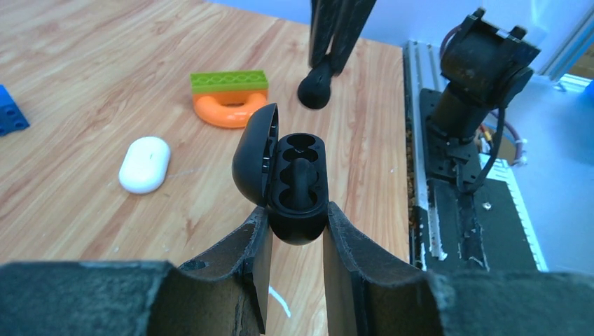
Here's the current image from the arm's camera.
Which of the spot at pixel (24, 95) and the spot at pixel (414, 28) is at the greater distance from the camera? The spot at pixel (414, 28), by depth.
Of the two, the spot at pixel (529, 90) and the spot at pixel (316, 80), which is closest to the camera? Should be the spot at pixel (316, 80).
which is nearer, the spot at pixel (575, 90) or the spot at pixel (86, 150) The spot at pixel (86, 150), I think.
Camera distance of the spot at pixel (378, 269)? Roughly is fine. Depth: 7 cm.
